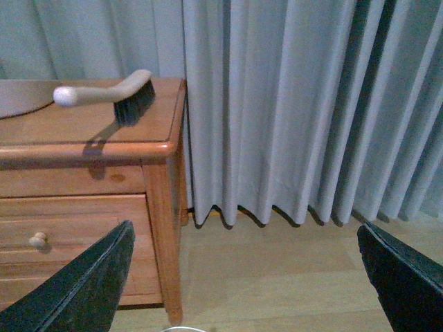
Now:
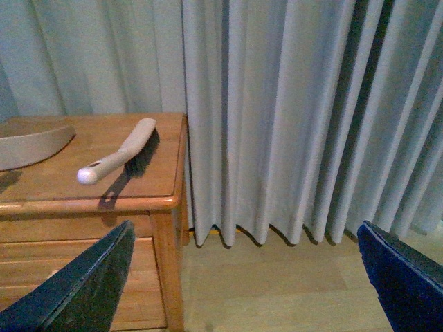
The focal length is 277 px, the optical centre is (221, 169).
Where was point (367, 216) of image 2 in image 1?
[375, 196]
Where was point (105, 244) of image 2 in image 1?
on the gripper
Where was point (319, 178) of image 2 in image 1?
[325, 157]
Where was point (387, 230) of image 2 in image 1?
[395, 211]
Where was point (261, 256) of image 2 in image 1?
[264, 236]
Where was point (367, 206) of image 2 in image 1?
[374, 186]
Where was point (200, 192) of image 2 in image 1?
[201, 171]
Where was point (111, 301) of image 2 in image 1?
on the gripper
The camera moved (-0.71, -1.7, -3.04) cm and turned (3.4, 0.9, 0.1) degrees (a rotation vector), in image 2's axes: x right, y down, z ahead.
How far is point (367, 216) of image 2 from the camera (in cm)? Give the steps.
Same point in image 1: (375, 196)
Lens distortion: small
Corrected for the turn = (375, 196) rotated by (-3.4, -0.9, -0.1) degrees = (371, 212)
Parallax in x = 371 - 367 = 4 px, too small to triangulate
Depth by eye ≈ 97.6 cm
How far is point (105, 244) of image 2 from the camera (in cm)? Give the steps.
Same point in image 1: it moves with the camera, so can't triangulate
Depth by eye ≈ 8.4 cm
